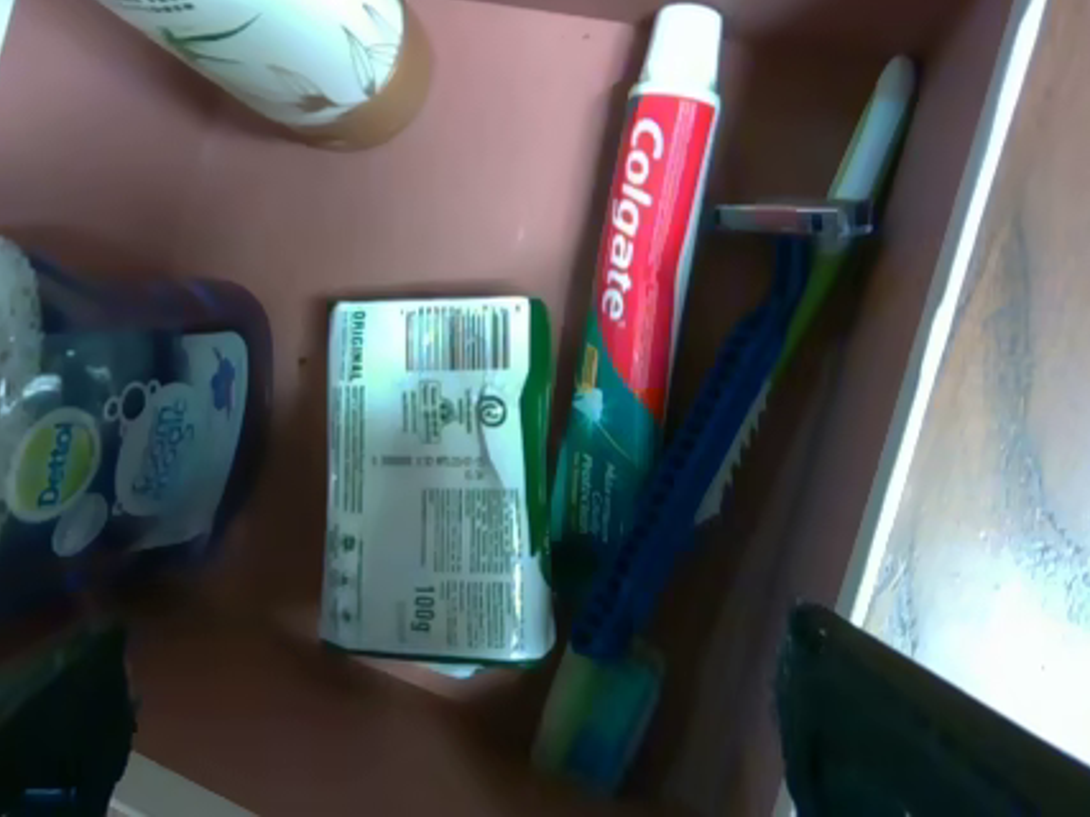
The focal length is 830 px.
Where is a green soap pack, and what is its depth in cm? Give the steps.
Pixel: (435, 473)
Opposite edges: (436, 294), (436, 667)
Size in pixels = 667 - 294 = 373 px
Physical size ~ 8.8 cm
Distance from the camera = focal length * physical size / size in pixels = 830 * 8.8 / 373 = 19.6 cm
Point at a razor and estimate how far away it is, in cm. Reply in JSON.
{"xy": [833, 200], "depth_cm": 19.1}
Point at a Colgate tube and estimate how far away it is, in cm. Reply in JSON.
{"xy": [639, 256], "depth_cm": 19.5}
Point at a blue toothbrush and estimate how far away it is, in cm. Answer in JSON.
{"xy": [685, 473], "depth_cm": 18.9}
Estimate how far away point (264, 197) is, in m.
0.249
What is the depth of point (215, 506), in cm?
22.4
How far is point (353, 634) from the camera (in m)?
0.199
